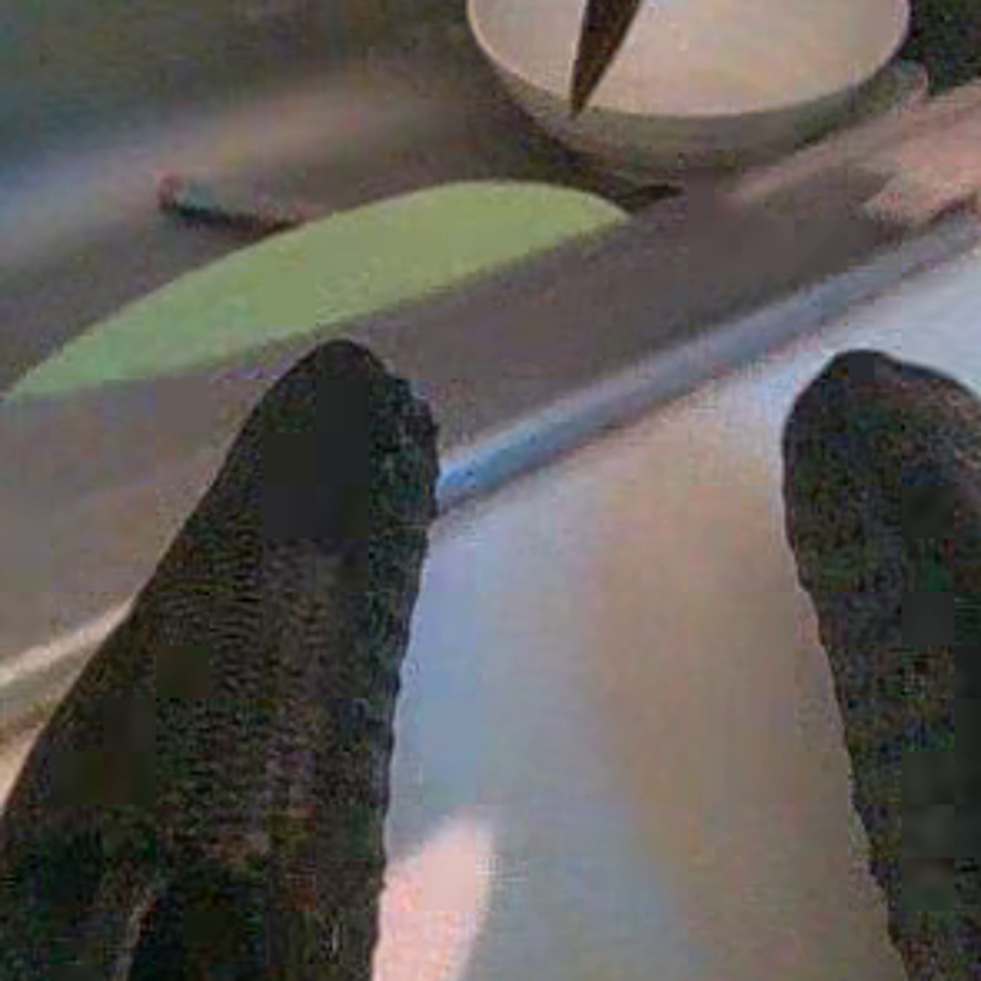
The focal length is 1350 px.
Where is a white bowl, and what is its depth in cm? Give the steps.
Location: (776, 11)
Endpoints: (491, 56), (905, 16)
Apparent size = √((905 − 491)² + (56 − 16)²) = 416 px
True size ≈ 15.6 cm
Distance = focal length × true size ÷ apparent size = 1350 × 15.6 ÷ 416 = 50.6 cm
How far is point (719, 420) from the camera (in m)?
0.135
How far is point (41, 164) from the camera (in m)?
0.487
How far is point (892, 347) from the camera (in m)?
0.142
